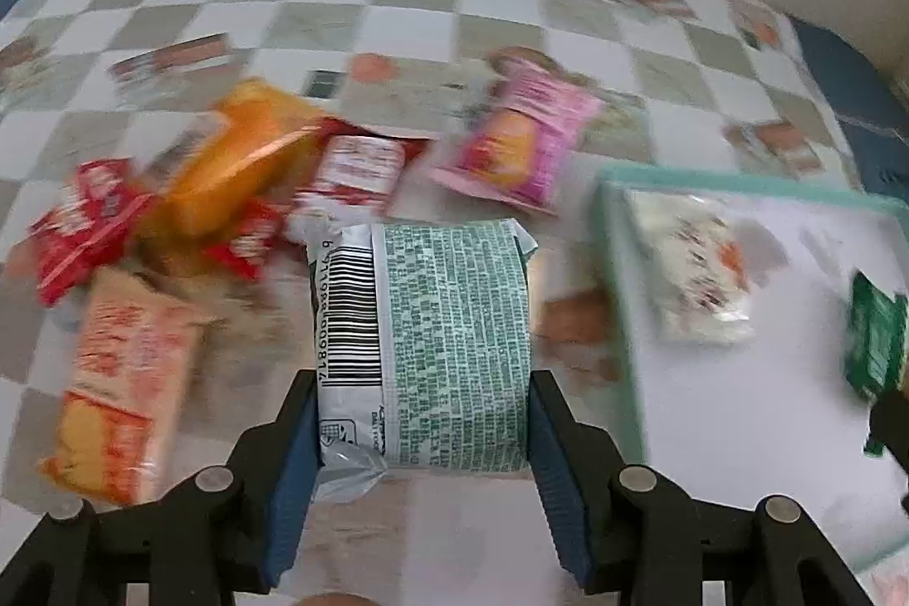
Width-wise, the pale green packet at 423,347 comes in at 0.049m.
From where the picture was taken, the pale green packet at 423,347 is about 0.114m away.
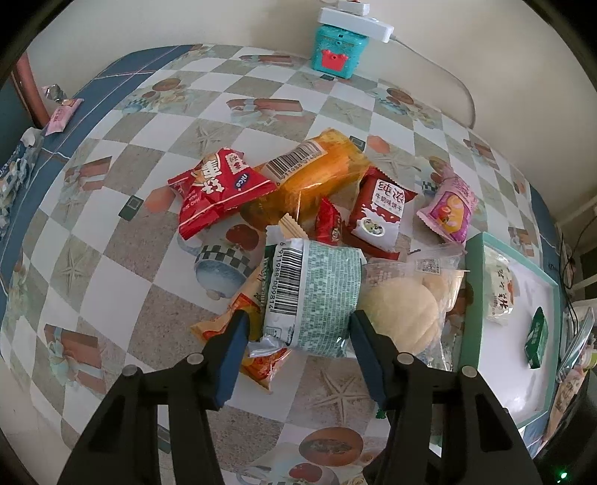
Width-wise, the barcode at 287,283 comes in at 0.013m.
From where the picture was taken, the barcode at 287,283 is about 0.114m away.
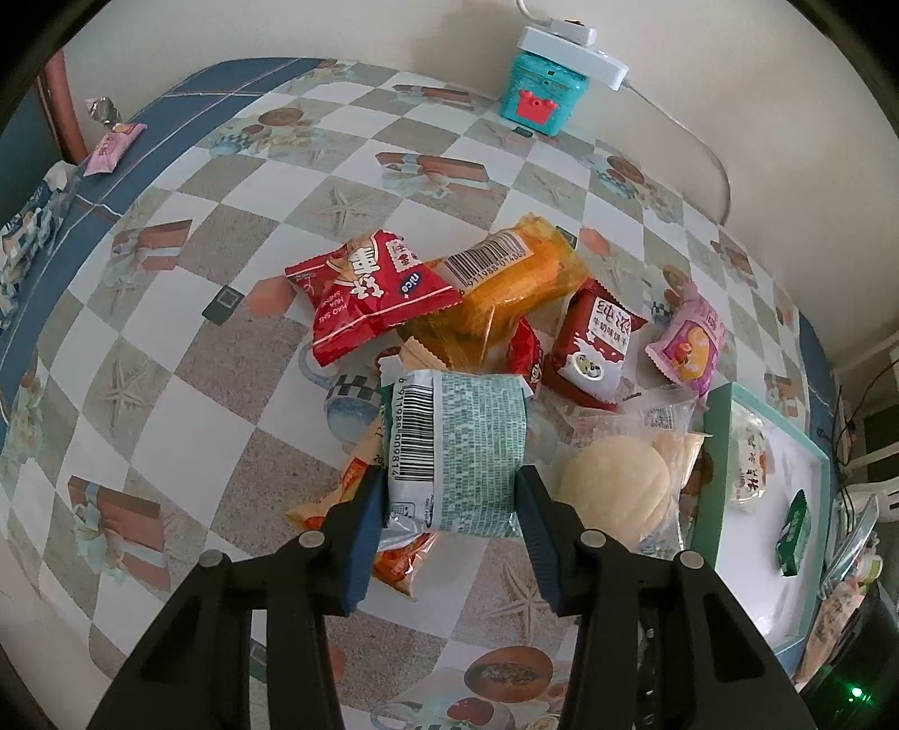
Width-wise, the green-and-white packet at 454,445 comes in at 0.049m.
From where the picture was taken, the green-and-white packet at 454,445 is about 0.116m away.
